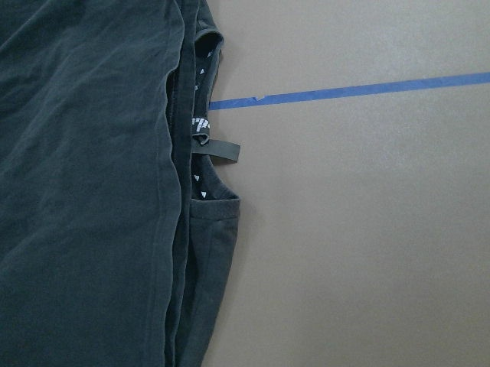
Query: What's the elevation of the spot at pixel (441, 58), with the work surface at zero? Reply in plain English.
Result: It's 0.0 centimeters up.
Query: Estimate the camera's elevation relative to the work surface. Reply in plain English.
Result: The camera is at 26.4 centimeters.
